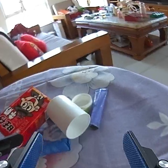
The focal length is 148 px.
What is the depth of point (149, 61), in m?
1.58
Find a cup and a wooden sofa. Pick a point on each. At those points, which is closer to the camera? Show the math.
Cup: pixel (68, 115), depth ≈ 18.0 cm
Wooden sofa: pixel (61, 53), depth ≈ 93.2 cm
Comparison: 18.0 < 93.2
Closer to the camera: cup
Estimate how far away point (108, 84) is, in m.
0.28
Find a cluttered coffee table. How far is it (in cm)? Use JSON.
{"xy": [120, 23], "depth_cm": 155.3}
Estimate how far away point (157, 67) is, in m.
1.46
